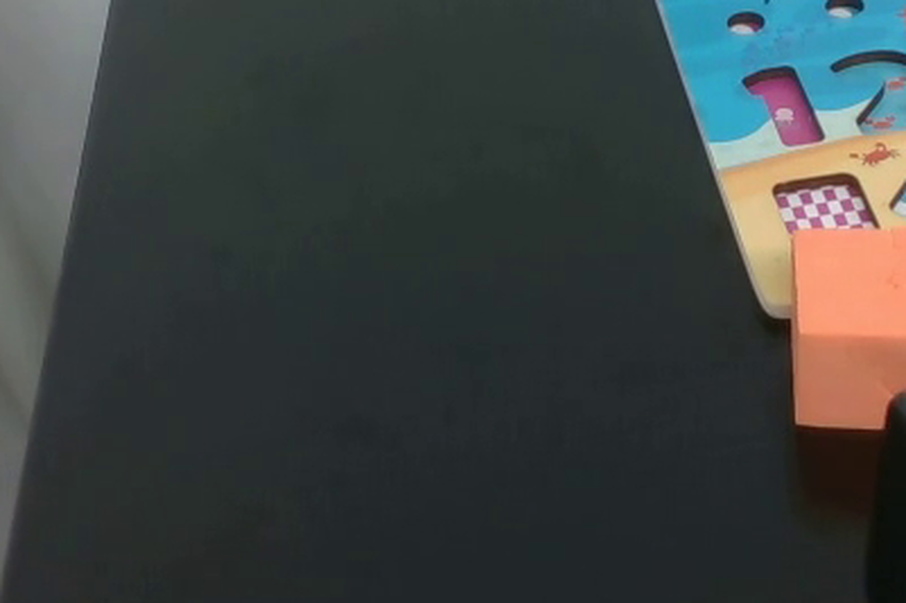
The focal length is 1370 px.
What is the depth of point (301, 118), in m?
0.45
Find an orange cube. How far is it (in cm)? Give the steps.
Pixel: (870, 308)
Endpoints: (872, 229), (872, 427)
Size in pixels = 427 - 229 = 198 px
Real size ~ 4.7 cm
Depth = focal length * real size / size in pixels = 1370 * 4.7 / 198 = 32.5 cm
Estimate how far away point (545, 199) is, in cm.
40.6
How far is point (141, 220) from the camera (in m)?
0.42
